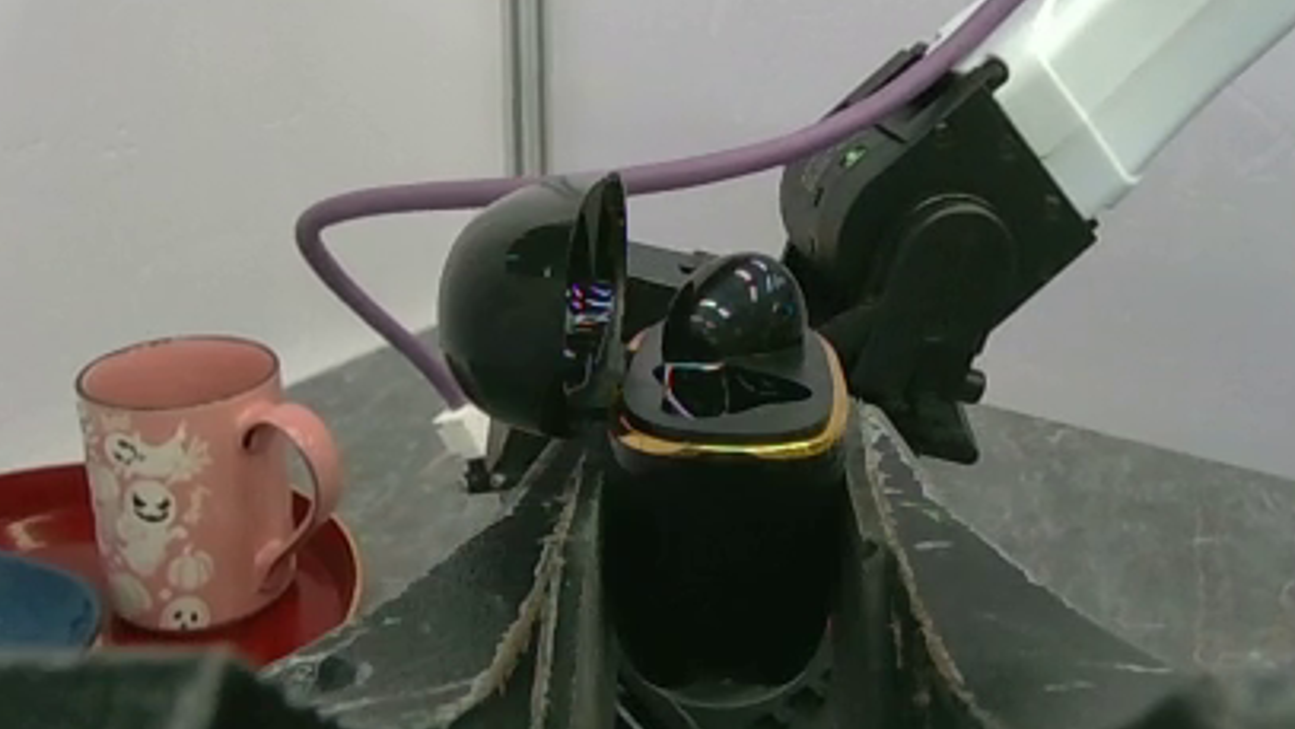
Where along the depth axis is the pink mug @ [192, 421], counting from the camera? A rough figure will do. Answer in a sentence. The distance between the lens and the pink mug @ [192, 421] is 54 centimeters.
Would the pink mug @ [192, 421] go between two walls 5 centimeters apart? No
